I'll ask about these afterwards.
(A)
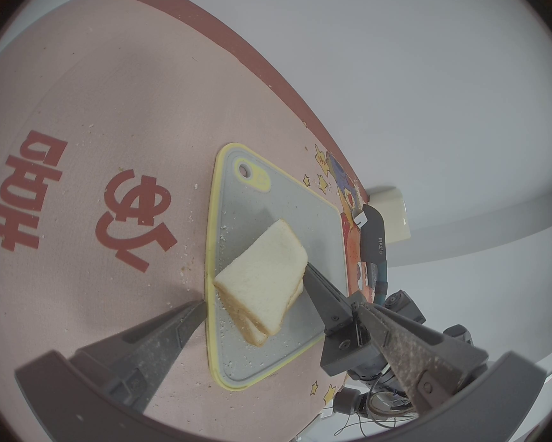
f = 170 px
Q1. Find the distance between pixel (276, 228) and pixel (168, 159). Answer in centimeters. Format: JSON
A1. {"result_cm": 9.2}

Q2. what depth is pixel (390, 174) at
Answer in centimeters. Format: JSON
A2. {"result_cm": 57.4}

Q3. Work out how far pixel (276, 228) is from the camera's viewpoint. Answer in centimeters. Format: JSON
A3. {"result_cm": 13.0}

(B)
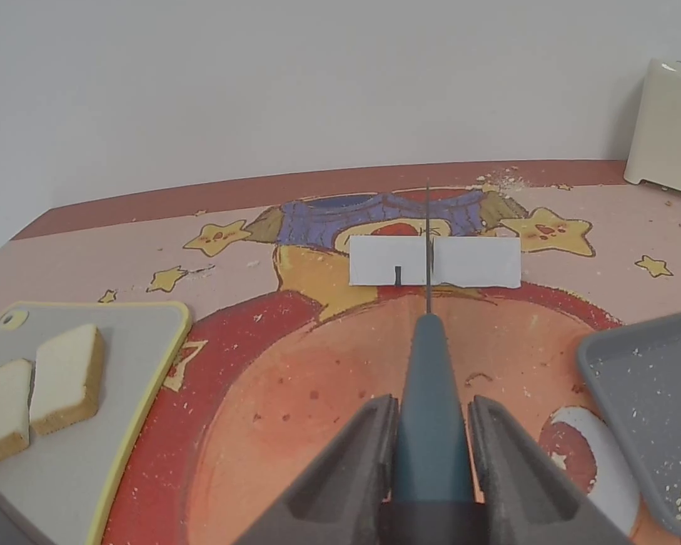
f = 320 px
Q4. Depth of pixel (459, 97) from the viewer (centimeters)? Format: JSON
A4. {"result_cm": 33.5}

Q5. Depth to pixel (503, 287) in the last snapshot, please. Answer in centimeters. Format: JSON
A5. {"result_cm": 18.8}

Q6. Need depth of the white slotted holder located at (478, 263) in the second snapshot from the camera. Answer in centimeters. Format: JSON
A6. {"result_cm": 18.8}

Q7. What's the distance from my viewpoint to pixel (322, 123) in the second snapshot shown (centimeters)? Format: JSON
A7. {"result_cm": 38.5}

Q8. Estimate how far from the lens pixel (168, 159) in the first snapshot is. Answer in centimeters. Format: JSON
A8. {"result_cm": 9.2}

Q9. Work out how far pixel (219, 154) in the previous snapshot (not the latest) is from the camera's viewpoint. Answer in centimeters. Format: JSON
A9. {"result_cm": 12.3}

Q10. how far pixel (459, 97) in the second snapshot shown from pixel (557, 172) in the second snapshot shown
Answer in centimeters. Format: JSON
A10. {"result_cm": 15.7}

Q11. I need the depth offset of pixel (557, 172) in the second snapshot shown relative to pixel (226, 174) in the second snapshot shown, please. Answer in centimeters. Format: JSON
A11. {"result_cm": -12.1}

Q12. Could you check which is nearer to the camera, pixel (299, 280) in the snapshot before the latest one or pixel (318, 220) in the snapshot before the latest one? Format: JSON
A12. {"result": "pixel (299, 280) in the snapshot before the latest one"}

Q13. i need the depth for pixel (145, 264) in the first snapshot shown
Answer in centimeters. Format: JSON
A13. {"result_cm": 7.2}

